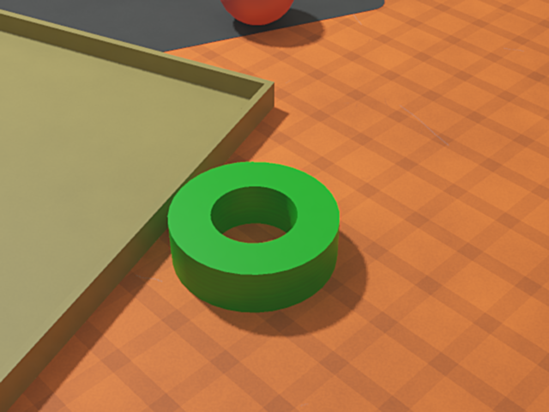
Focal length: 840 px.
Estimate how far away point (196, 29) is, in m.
0.449
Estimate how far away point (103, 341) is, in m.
0.284
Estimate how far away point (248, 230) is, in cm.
32.7
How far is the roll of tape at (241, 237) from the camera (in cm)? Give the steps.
Physical size ≈ 6.0 cm
Edges: (170, 237), (338, 237)
Size in pixels = 338 - 170 = 168 px
Distance = focal length · physical size / size in pixels = 840 · 6.0 / 168 = 30.0 cm
